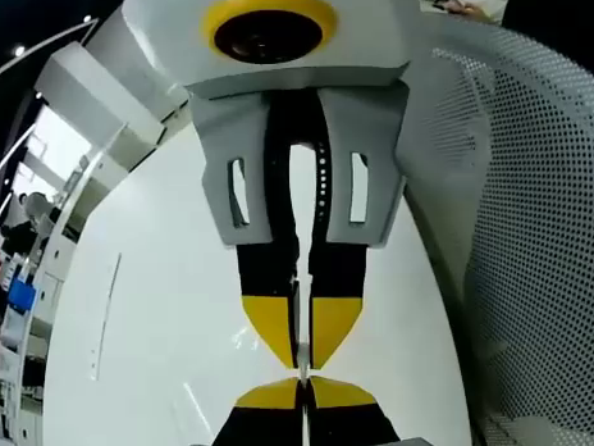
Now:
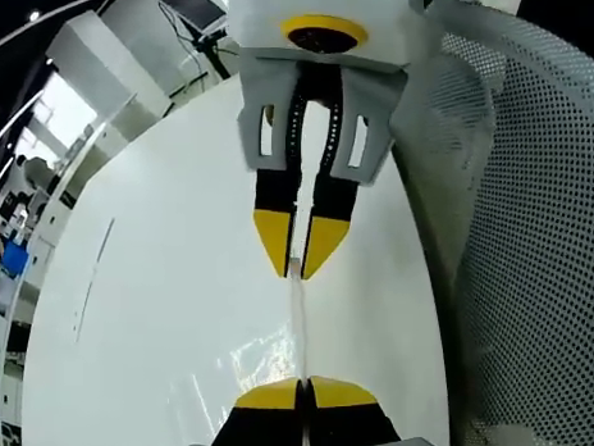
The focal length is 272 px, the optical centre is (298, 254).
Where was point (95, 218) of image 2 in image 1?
[101, 253]
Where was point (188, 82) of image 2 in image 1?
[178, 106]
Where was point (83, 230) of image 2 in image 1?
[91, 266]
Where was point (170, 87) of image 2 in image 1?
[162, 113]
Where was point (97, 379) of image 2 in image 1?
[122, 413]
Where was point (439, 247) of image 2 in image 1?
[447, 257]
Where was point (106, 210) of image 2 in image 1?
[112, 244]
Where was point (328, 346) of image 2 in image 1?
[349, 365]
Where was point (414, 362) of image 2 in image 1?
[432, 371]
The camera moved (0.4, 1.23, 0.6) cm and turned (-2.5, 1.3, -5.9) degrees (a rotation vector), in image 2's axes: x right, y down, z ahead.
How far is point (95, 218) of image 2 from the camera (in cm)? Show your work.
In image 1: (101, 253)
Lens distortion: too large to triangulate
Depth by eye: about 62.5 cm
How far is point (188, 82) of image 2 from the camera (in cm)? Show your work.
In image 1: (178, 106)
Lens distortion: too large to triangulate
Depth by eye: about 382.6 cm
